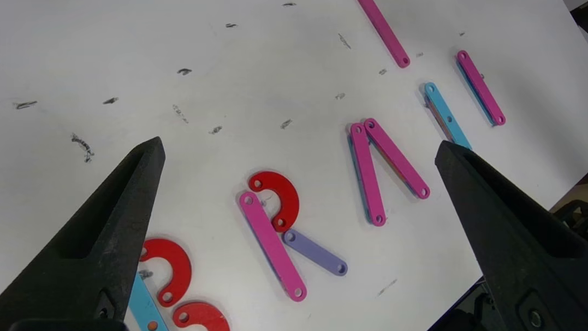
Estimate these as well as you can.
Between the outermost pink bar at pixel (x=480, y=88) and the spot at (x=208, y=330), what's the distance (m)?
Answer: 0.509 m
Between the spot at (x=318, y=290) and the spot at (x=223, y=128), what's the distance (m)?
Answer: 0.213 m
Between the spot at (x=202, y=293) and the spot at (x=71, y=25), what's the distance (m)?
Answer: 0.315 m
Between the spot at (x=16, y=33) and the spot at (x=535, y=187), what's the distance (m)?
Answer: 0.718 m
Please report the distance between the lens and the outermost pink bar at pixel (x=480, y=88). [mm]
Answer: 553 mm
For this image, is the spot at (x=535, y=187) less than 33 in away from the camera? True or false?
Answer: true
